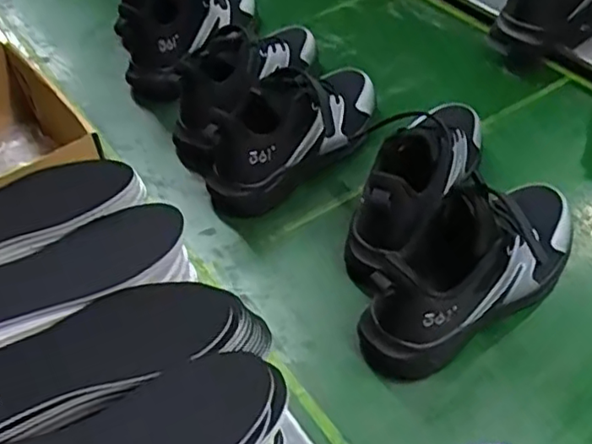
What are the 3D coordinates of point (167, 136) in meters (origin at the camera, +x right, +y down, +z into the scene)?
(-0.153, -0.102, 0.739)

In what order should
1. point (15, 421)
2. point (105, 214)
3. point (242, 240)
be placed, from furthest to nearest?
point (242, 240) > point (105, 214) > point (15, 421)

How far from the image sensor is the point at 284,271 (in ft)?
1.977

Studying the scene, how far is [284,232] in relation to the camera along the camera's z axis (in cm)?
63.4

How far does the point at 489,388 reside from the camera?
1.640 ft

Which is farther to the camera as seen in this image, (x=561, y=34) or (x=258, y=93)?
(x=561, y=34)

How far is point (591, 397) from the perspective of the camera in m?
0.492

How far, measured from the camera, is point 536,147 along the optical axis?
685 mm

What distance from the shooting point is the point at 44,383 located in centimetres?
40.0

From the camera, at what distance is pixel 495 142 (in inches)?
27.08

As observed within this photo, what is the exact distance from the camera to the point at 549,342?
1.733ft

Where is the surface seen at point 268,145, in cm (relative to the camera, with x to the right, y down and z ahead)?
(-2.7, -7.7, 62.2)

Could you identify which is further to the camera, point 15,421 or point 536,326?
point 536,326

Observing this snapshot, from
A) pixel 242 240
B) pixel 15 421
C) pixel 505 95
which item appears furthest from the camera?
pixel 505 95

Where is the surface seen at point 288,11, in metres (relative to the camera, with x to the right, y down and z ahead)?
(-0.012, -0.335, 0.980)

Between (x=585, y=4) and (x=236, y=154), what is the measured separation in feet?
1.618

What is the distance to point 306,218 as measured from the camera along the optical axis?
2.131ft

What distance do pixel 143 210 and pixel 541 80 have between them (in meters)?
0.550

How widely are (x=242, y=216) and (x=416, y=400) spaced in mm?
259

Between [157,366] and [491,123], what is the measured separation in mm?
492

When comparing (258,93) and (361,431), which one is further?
(258,93)

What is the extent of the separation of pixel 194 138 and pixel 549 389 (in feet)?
1.379

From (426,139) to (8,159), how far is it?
43.6 cm
